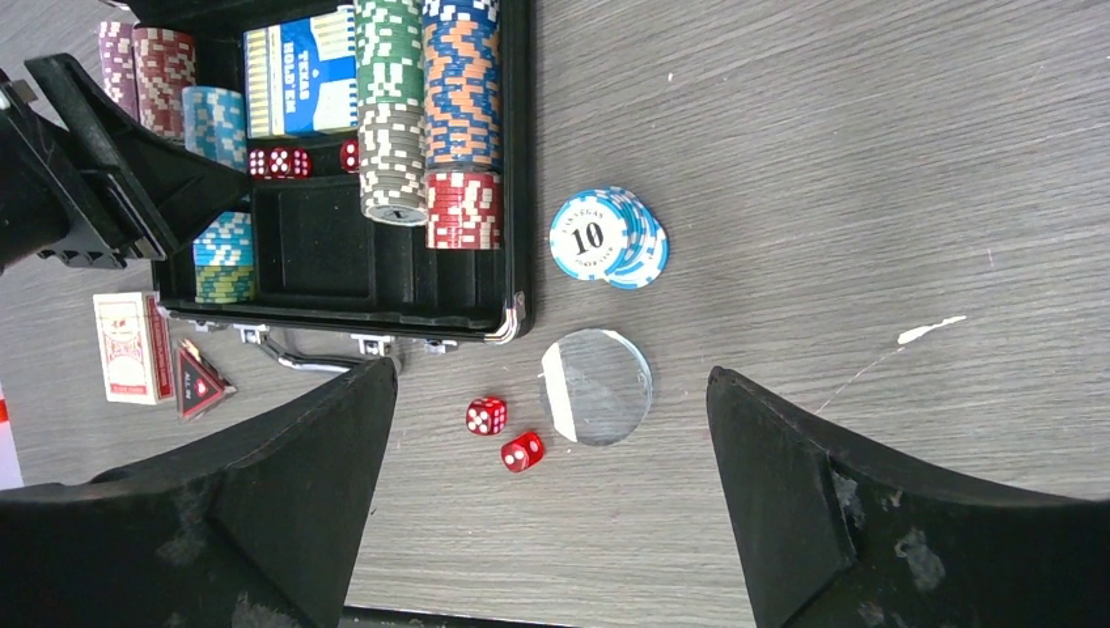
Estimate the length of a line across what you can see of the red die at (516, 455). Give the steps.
True size ≈ 2.3 cm
Edge pixels: (504, 463), (541, 443)
Apparent size = √((541 - 504)² + (463 - 443)²) = 42 px
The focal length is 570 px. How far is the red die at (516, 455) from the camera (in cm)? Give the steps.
Depth = focal length × true size / apparent size = 570 × 2.3 / 42 = 31.2 cm
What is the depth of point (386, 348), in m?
0.332
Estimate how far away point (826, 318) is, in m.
0.260
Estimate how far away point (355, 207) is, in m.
0.356
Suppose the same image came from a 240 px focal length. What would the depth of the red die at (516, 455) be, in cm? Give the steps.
Depth = focal length × true size / apparent size = 240 × 2.3 / 42 = 13.1 cm
